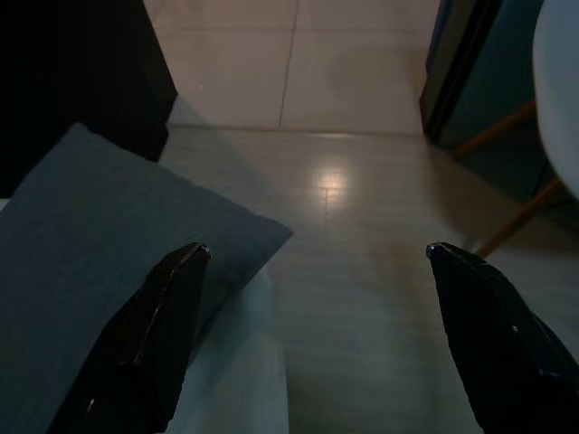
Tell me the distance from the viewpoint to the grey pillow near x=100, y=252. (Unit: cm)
roughly 31.6 cm
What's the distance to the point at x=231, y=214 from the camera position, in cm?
roughly 36.3 cm
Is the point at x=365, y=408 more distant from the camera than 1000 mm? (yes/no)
no
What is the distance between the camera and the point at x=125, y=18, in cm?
roughly 85.6 cm
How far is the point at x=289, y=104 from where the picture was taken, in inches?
roughly 46.4 in
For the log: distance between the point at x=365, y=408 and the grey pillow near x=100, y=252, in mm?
roughly 691 mm
